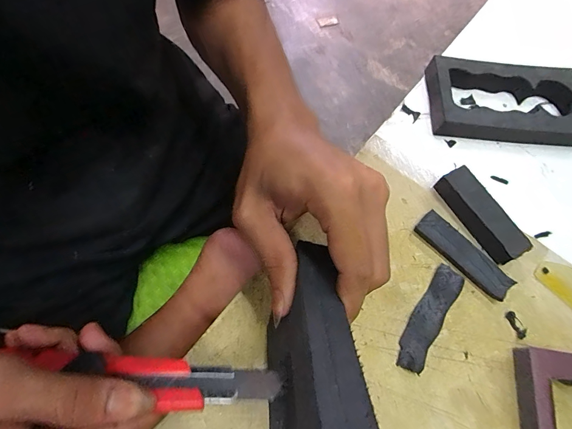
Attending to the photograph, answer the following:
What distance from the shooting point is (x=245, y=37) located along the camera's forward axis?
269mm

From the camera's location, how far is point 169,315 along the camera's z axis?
39.1 centimetres

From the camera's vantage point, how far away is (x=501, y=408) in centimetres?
23.6

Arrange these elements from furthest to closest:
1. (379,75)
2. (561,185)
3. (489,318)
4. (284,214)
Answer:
(379,75), (561,185), (489,318), (284,214)

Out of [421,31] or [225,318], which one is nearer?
[225,318]

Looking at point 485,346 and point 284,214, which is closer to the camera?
point 284,214

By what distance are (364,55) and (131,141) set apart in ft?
3.932

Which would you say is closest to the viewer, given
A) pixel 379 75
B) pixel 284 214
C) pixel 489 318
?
pixel 284 214

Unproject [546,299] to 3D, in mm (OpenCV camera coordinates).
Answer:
(204, 66, 267)

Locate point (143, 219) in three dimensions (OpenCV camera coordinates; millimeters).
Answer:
(-154, 6, 367)

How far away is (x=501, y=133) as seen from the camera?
0.316m

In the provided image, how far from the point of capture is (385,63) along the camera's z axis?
1.301m

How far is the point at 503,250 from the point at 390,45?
1.318m

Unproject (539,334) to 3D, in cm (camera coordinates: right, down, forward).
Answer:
(18.9, 9.0, 25.5)

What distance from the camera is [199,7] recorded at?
0.977 ft

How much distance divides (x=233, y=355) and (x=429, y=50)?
1483 mm

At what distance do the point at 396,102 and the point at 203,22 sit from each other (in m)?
1.079

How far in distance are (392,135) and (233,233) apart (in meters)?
0.210

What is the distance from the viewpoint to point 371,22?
1403mm

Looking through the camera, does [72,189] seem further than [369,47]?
No

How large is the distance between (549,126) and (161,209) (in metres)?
0.391

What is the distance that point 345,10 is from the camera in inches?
56.02

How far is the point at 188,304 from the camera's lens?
0.392m
